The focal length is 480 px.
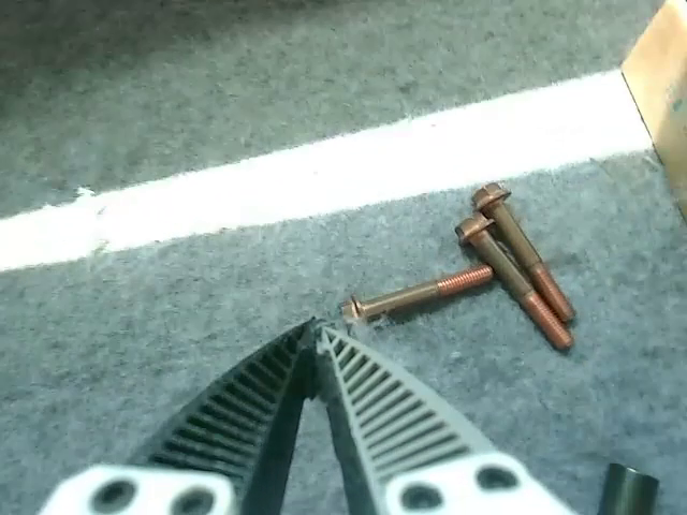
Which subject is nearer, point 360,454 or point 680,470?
point 360,454

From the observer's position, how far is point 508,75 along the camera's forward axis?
276 millimetres

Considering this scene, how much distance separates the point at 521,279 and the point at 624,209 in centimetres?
6.9

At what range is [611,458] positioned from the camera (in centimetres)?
20.5

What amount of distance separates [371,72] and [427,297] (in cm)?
14.1

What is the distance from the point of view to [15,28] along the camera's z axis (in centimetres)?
31.7

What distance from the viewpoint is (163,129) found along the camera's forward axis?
28.0 centimetres

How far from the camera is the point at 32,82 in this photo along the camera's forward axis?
0.299 m

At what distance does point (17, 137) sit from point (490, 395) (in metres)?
0.296

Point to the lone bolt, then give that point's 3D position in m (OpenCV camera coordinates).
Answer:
[419,293], at (0.035, 0.017, 0.225)

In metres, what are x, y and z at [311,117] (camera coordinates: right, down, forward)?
(-0.018, -0.080, 0.275)

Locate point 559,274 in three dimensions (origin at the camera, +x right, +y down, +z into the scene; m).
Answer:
(0.104, 0.008, 0.233)

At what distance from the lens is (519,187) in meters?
0.251

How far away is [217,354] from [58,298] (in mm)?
90

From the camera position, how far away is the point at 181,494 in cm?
6.9

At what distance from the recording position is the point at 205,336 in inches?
9.25

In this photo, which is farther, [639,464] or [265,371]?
[639,464]

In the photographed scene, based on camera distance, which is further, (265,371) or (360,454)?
(265,371)
